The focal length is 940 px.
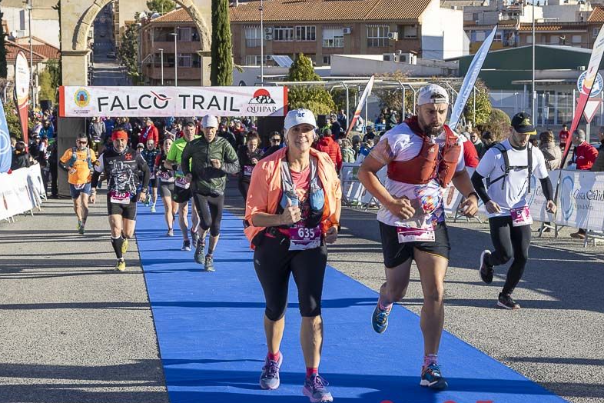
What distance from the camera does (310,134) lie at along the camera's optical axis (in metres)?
6.24

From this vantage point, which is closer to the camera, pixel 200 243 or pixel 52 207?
pixel 200 243

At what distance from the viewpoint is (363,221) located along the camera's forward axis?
18719 mm

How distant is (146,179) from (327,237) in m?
6.56

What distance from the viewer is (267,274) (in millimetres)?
6258

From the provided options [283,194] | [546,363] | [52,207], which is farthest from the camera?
[52,207]

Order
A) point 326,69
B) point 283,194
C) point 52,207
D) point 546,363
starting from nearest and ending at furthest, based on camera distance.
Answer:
point 283,194, point 546,363, point 52,207, point 326,69

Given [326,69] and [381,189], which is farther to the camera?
[326,69]

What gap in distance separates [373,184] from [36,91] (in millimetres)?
60180

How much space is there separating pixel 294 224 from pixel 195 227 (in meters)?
7.84

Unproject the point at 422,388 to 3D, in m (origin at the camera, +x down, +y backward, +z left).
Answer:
(1.29, -6.53, -0.83)

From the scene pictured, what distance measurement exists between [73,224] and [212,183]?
24.1ft

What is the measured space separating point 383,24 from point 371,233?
64.5 metres

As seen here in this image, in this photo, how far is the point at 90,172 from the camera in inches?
615

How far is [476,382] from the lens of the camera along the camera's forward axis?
6716 millimetres

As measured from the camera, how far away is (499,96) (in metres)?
43.1

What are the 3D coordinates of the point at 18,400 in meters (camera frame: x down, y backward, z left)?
(1.35, -6.37, 1.93)

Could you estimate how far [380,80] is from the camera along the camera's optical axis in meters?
34.6

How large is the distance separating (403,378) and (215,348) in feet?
5.83

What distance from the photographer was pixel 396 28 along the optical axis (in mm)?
78854

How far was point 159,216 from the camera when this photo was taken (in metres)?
19.7

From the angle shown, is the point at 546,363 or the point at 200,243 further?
the point at 200,243

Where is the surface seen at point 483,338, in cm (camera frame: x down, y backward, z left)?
(118, -814, -156)
